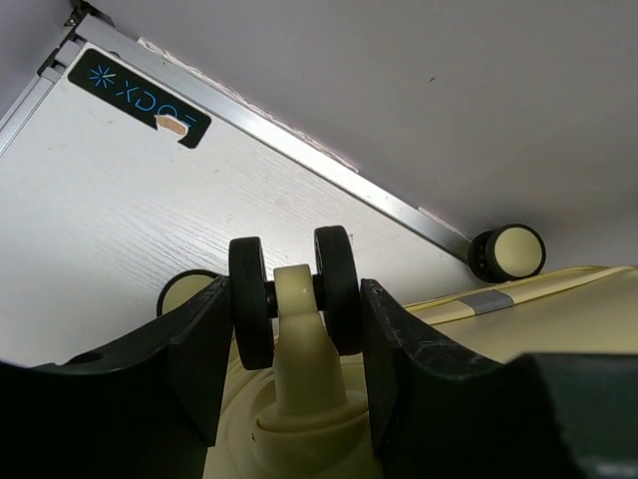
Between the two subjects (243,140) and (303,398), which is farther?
(243,140)

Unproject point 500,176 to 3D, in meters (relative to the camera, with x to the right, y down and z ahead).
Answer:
(0.151, -0.054, 0.310)

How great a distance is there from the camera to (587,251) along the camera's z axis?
35.7 centimetres

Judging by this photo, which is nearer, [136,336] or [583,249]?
[136,336]

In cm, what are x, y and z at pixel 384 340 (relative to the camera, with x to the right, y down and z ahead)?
(1.6, 2.2, 8.8)

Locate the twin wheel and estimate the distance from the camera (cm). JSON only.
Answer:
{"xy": [338, 284], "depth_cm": 14.0}

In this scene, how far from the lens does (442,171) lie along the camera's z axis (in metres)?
0.334

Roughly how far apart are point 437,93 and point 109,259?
264 millimetres

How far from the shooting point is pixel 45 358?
0.894ft

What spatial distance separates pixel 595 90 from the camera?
0.680 ft

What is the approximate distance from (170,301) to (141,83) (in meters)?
0.180

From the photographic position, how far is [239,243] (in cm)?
14.6

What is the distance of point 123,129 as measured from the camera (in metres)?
0.310

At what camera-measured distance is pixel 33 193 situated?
0.285m

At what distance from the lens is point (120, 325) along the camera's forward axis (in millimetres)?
290

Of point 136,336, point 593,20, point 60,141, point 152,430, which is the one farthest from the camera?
point 60,141

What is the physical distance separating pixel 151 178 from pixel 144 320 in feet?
0.367

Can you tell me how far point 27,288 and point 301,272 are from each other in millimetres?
237
